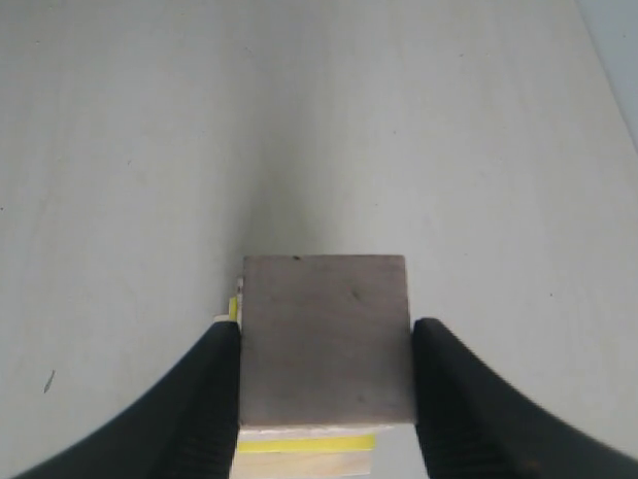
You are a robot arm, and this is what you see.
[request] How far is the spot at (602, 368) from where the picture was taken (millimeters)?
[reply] Approximately 382 mm.
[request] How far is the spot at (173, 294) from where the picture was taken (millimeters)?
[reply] Approximately 361 mm.
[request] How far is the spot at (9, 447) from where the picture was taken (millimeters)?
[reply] Approximately 311 mm.
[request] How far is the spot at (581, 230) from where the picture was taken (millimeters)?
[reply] Approximately 430 mm.
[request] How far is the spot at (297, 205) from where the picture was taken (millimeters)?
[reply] Approximately 402 mm.
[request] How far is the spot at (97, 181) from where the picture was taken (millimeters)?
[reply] Approximately 388 mm.
